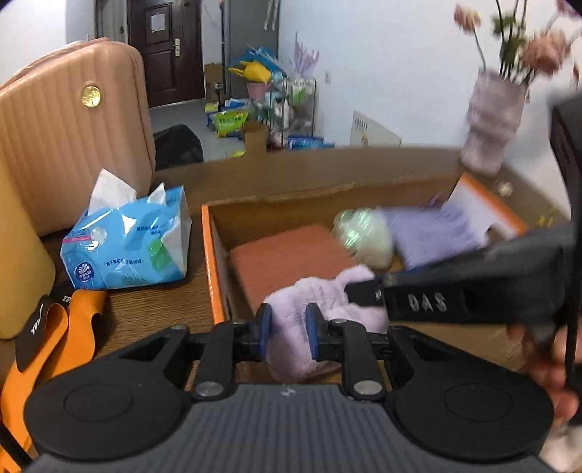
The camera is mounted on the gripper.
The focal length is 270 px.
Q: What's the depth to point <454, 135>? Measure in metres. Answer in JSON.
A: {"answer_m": 0.794}
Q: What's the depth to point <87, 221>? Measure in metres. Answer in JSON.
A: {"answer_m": 0.216}
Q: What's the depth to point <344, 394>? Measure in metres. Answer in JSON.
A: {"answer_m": 0.058}
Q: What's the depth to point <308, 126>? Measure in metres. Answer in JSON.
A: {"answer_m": 1.943}
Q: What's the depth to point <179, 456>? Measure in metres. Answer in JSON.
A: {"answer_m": 0.035}
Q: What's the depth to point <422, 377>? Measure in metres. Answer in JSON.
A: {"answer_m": 0.059}
